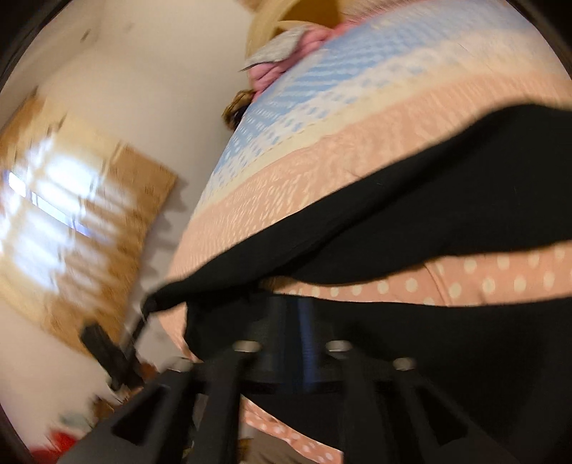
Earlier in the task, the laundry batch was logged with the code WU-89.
- Tell me how far into the scene the pants located at <411, 214> sits, measured from the camera.
- Its depth is about 15.4 centimetres.
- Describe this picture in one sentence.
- A pair of dark pants is spread out on a bed with a patterned sheet, with a blurry wooden piece of furniture off to the side.
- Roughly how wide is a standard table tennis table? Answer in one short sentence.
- A standard table tennis table is about 1.5 metres wide.
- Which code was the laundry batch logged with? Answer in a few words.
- Code WU-89
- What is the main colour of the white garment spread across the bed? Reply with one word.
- Black
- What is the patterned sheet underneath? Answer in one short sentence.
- The patterned sheet is under the dark garment.
